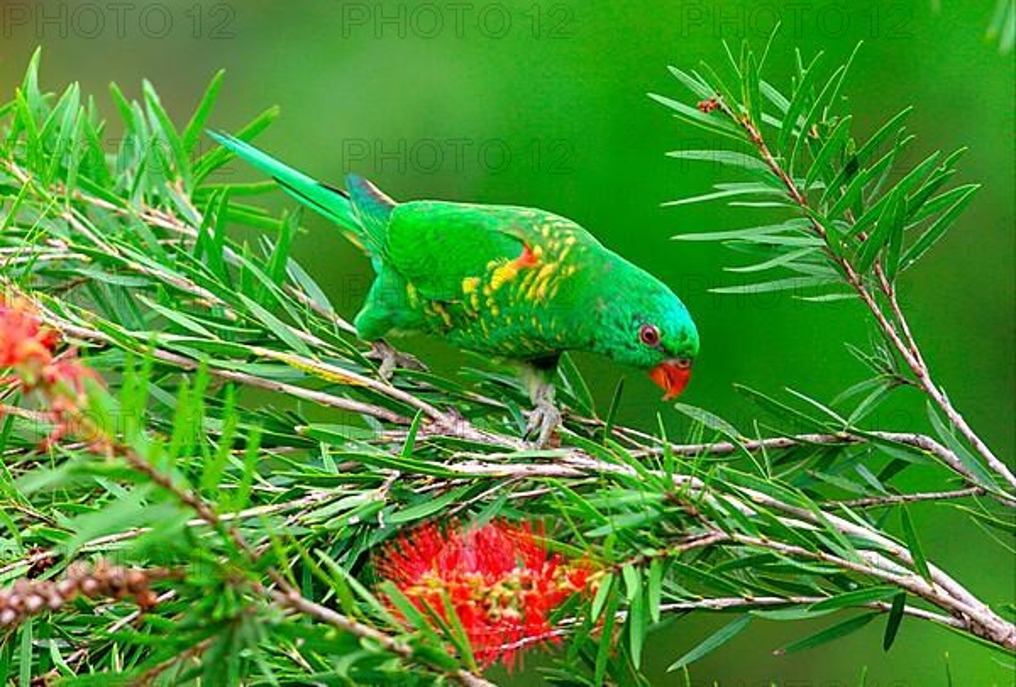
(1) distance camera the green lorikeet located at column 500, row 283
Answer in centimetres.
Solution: About 79.4 cm.
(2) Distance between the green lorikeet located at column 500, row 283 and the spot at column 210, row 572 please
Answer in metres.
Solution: About 0.350 m.
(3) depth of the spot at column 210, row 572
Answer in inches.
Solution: About 18.1 in.
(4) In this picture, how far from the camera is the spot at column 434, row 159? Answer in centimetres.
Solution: About 105.9 cm.
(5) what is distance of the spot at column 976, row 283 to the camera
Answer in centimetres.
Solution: About 97.6 cm.
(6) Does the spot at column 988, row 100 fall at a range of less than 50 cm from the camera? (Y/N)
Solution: N.
